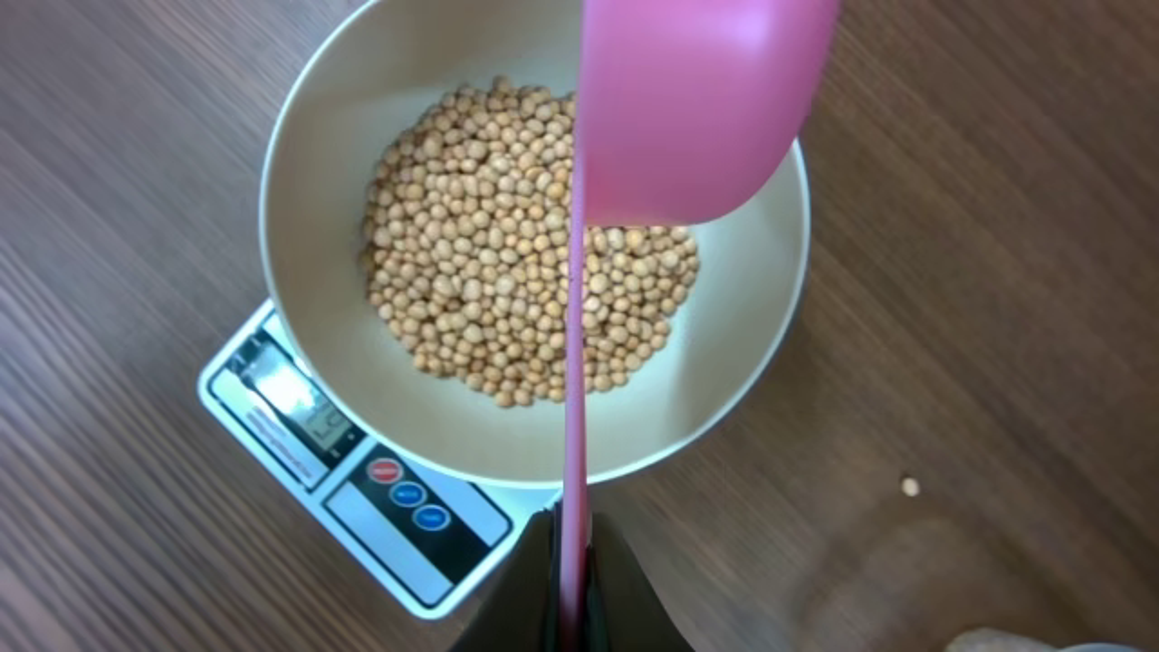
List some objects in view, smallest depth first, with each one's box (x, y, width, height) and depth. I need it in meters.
- white bowl: [261, 0, 548, 487]; 0.201 m
- white digital kitchen scale: [197, 301, 361, 318]; 0.252 m

